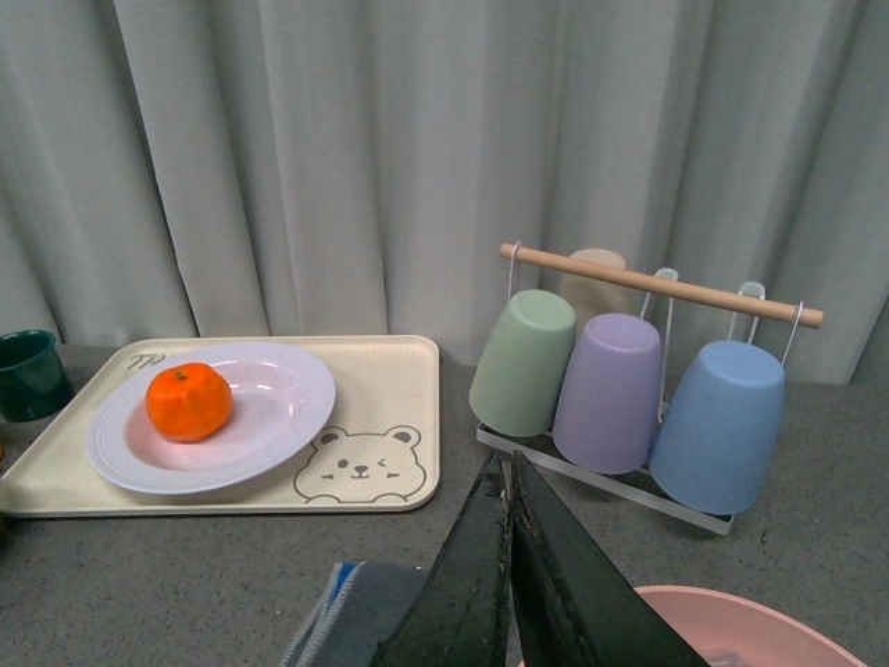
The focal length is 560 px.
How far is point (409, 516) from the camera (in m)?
0.456
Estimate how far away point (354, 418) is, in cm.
55.8
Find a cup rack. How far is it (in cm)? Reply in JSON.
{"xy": [636, 487], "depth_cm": 46.6}
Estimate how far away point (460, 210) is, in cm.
56.5
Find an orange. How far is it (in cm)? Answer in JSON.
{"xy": [189, 402], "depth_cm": 49.9}
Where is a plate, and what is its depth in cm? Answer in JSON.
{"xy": [282, 385], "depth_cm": 59.5}
